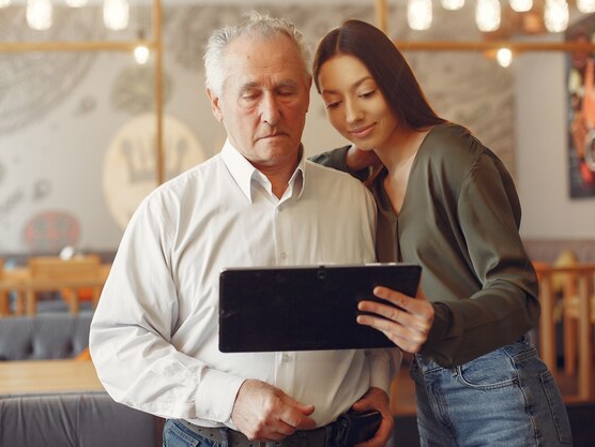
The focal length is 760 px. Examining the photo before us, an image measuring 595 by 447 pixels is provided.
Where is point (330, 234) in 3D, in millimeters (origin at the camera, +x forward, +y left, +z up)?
(1739, -74, -24)

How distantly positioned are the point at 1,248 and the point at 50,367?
261 inches

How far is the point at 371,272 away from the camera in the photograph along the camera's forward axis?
1.35 meters

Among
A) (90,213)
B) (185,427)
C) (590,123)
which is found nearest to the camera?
(185,427)

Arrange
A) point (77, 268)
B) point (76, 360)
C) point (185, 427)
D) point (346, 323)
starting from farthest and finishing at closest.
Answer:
point (77, 268) > point (76, 360) > point (185, 427) > point (346, 323)

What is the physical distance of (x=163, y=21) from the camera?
941 centimetres

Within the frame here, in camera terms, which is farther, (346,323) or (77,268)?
(77,268)

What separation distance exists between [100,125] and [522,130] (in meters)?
5.45

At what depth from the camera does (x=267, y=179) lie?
170 cm

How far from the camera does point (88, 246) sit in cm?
947

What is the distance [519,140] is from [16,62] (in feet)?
21.4

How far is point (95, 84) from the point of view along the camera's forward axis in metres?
9.51

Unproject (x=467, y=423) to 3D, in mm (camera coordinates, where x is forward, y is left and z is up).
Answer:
(1675, -371, -437)

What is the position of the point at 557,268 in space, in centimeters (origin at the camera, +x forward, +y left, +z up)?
(477, -161, -28)

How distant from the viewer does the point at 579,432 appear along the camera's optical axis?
4501 millimetres

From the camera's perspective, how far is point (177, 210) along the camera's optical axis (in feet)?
5.46

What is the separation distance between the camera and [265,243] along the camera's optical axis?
168 centimetres

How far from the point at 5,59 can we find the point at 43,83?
1.72ft

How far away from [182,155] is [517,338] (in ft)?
27.2

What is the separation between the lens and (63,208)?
946 centimetres

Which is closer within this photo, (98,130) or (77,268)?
(77,268)

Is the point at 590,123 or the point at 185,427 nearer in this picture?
the point at 185,427

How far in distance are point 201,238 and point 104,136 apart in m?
8.22
